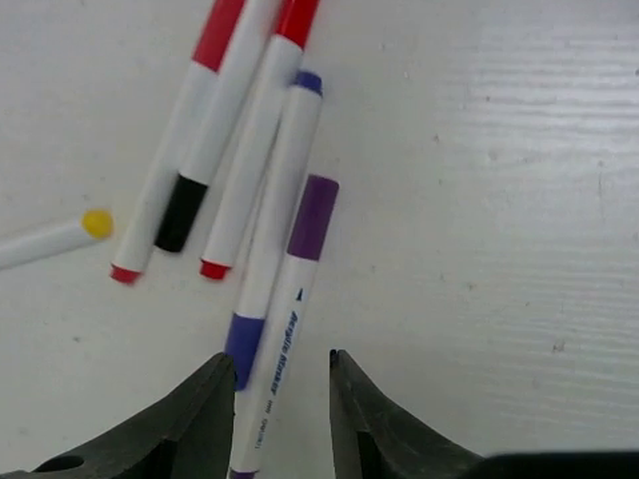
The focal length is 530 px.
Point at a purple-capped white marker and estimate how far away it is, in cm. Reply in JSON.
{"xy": [302, 258], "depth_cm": 19.5}
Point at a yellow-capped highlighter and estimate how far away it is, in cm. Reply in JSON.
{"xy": [47, 240], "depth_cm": 23.0}
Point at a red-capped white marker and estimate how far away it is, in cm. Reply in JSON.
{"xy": [200, 78], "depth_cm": 19.9}
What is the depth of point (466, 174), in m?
0.181
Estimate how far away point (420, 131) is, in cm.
18.5
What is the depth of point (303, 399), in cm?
20.5
